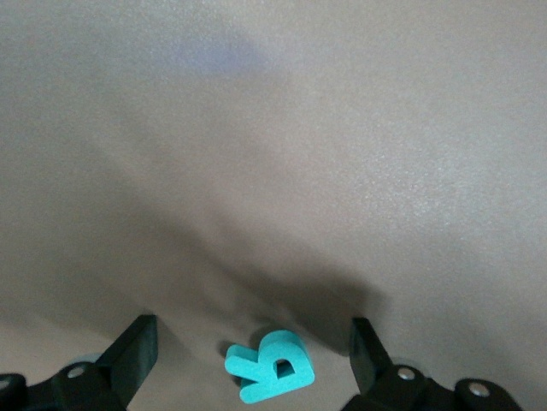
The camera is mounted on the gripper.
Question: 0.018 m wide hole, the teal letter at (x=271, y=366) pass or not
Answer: No

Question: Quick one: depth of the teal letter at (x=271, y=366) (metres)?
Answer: 0.138 m

